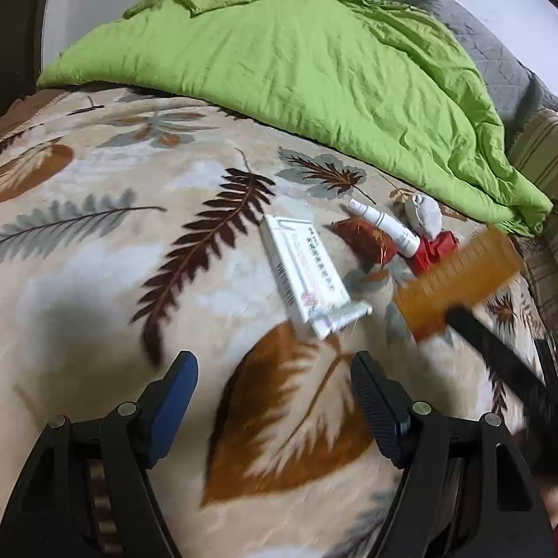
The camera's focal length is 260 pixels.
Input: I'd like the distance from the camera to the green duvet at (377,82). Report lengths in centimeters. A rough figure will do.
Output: It's 38 cm away.
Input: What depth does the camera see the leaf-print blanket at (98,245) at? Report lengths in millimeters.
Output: Roughly 172 mm from the viewpoint.
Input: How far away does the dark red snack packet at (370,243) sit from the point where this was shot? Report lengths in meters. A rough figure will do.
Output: 0.25 m from the camera.
